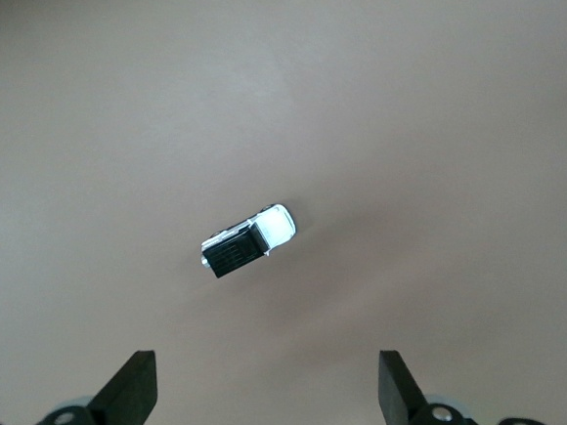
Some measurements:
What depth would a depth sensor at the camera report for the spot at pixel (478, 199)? 531mm or so.
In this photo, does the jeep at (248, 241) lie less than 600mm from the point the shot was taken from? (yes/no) Yes
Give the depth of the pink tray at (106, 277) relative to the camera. I can't tell, because I don't see any pink tray.
